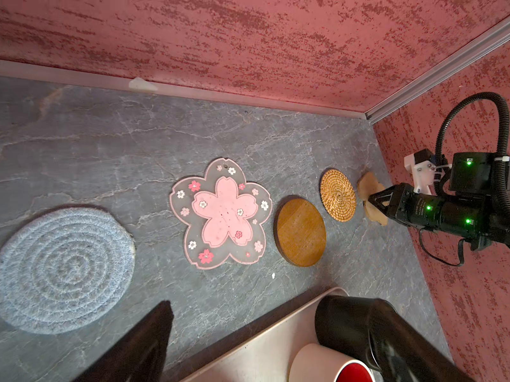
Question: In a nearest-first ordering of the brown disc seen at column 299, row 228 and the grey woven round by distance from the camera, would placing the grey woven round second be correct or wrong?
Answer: Wrong.

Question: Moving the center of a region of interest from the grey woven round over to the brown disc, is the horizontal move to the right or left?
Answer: Right.

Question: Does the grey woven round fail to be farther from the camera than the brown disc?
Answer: Yes.

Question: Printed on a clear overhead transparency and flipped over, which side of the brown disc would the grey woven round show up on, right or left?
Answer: Right.

